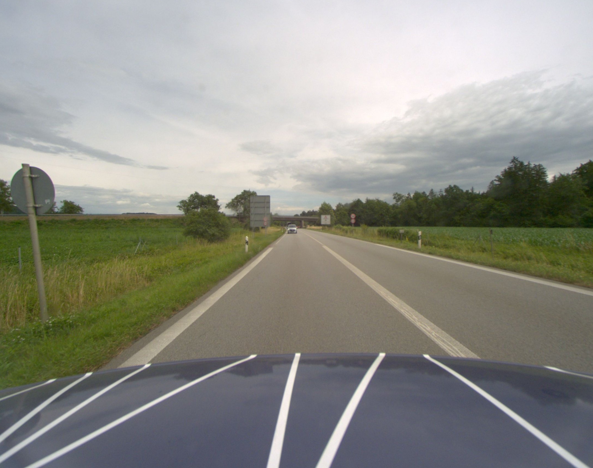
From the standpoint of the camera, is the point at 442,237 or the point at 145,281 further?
the point at 442,237

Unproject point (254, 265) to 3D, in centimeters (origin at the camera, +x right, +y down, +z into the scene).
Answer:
(-182, 135, 1091)

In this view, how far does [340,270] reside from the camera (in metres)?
8.96

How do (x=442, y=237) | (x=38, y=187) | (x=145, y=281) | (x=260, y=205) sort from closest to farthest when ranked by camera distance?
(x=38, y=187)
(x=145, y=281)
(x=442, y=237)
(x=260, y=205)

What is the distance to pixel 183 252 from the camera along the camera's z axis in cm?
1764

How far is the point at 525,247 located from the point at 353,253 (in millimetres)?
11385

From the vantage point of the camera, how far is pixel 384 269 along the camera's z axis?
8860mm

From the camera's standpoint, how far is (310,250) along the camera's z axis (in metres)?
16.4

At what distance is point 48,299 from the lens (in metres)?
6.61

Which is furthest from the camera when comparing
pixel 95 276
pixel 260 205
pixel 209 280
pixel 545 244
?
pixel 260 205

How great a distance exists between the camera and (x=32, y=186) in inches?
148

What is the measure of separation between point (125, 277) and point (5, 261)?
10.4 m

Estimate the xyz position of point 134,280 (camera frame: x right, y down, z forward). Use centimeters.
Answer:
(-595, 170, 928)

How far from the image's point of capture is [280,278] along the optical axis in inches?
316

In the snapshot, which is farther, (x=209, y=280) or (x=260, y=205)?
(x=260, y=205)

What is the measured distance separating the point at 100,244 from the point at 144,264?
1527 centimetres

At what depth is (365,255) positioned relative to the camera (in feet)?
42.5

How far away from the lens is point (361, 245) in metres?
18.7

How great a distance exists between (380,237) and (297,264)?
20398 mm

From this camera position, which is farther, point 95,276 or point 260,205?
point 260,205

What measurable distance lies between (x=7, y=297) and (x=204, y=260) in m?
8.31

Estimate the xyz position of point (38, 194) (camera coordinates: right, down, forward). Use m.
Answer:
(-3.87, -0.59, 3.77)

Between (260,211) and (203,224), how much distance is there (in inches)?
537
